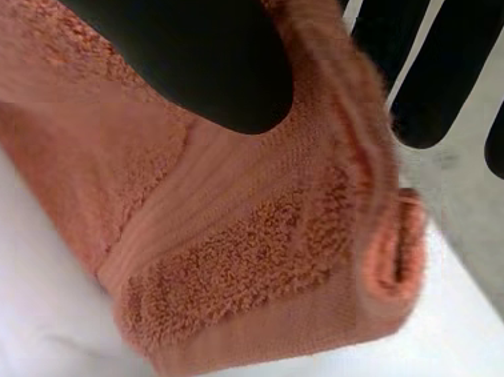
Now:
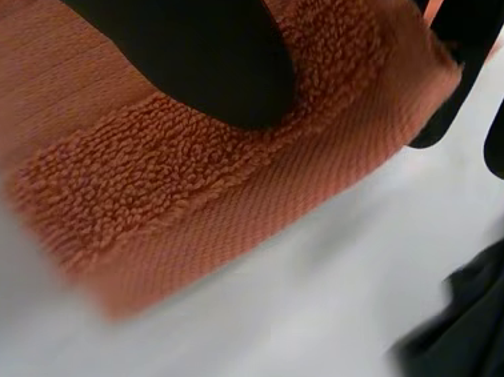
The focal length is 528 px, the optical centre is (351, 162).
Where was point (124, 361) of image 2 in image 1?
out of view
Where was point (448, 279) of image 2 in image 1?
out of view
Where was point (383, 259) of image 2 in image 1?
out of view
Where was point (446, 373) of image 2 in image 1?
out of view
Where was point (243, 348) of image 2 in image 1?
out of view
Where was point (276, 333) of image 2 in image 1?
out of view
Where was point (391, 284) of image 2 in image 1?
out of view
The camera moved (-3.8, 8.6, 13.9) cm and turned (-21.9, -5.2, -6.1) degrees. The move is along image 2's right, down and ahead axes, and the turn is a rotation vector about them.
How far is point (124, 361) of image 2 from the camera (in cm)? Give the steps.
Same point in image 1: out of view, so can't triangulate
Estimated depth ~ 17.3 cm
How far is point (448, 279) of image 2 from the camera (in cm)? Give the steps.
Same point in image 1: out of view, so can't triangulate
Estimated depth ~ 26.0 cm
